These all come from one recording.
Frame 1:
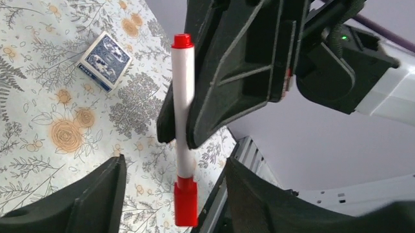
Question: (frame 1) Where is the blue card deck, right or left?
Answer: Left

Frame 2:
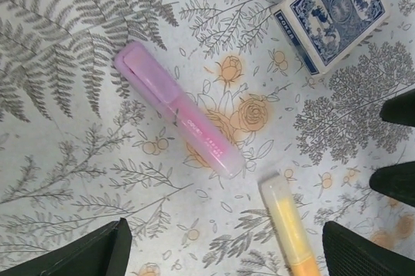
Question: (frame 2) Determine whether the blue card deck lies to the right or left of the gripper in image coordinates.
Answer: Right

